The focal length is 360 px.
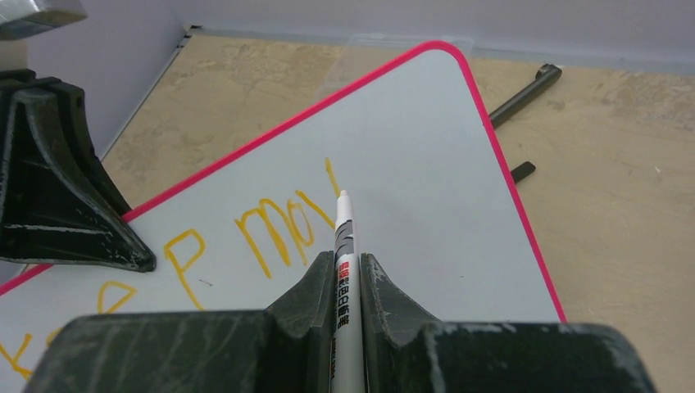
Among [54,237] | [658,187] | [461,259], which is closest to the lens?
[54,237]

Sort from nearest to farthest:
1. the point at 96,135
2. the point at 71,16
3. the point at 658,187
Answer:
1. the point at 71,16
2. the point at 658,187
3. the point at 96,135

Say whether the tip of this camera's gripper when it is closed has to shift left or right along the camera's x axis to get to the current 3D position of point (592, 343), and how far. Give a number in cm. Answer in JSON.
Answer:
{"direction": "right", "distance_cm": 2.5}

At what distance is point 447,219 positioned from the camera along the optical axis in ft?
0.849

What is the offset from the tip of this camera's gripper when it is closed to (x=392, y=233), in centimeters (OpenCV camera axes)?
(2.9, -0.3, 10.8)

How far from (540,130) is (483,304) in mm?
282

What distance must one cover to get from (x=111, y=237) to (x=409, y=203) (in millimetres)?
194

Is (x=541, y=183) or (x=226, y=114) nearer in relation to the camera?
(x=541, y=183)

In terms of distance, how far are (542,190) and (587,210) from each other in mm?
51

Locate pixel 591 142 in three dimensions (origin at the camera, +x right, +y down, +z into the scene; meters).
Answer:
(0.290, -0.072, 0.432)

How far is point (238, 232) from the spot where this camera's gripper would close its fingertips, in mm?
121

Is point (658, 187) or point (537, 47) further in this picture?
point (537, 47)

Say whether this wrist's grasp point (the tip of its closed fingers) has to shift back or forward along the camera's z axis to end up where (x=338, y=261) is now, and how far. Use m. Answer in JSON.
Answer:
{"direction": "back", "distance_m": 0.022}

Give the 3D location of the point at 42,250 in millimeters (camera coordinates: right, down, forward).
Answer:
(-189, 29, 213)

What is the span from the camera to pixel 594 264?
1.222ft

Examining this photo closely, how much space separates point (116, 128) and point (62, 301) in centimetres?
54.9

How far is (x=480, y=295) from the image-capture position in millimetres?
278

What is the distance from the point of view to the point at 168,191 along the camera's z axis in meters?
0.230

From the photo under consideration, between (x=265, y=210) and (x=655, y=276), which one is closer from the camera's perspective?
(x=265, y=210)

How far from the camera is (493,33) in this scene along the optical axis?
529mm

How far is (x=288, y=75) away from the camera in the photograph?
2.017 feet

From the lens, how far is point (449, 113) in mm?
241

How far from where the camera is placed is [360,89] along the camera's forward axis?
0.754 ft

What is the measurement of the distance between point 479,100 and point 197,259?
22.1cm

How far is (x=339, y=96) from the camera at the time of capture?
230mm

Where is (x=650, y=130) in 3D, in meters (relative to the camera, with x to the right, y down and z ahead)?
(0.355, -0.085, 0.421)

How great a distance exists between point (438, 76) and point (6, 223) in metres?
0.269
